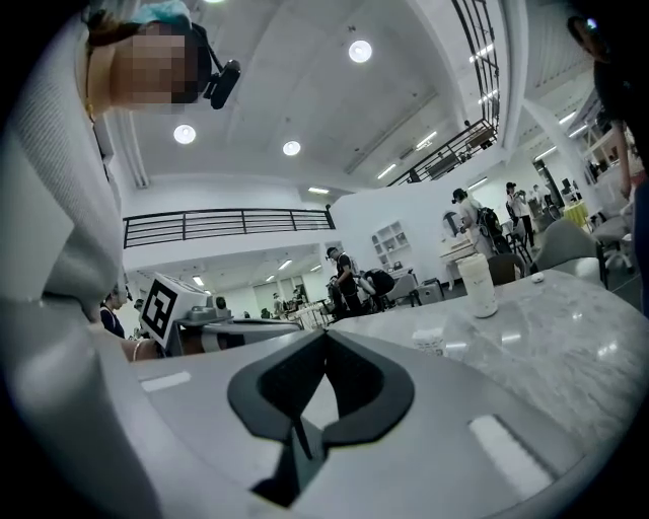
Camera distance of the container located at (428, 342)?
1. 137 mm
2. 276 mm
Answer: 2
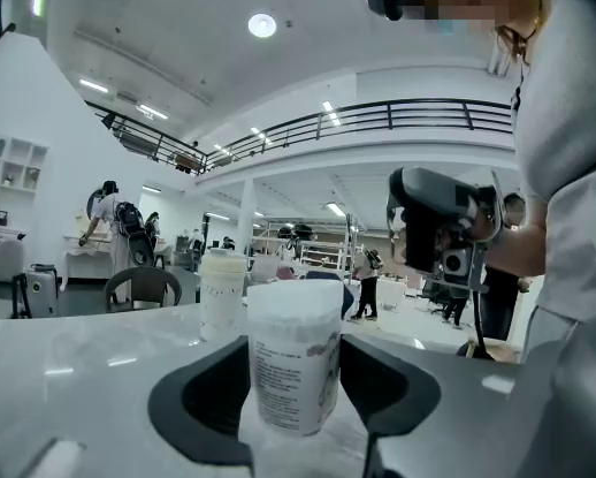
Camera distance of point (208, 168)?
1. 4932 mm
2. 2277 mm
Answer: 1
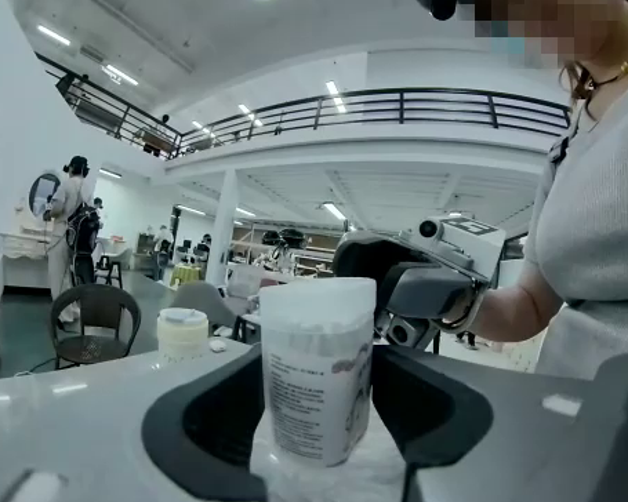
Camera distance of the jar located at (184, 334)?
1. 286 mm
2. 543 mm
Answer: 1
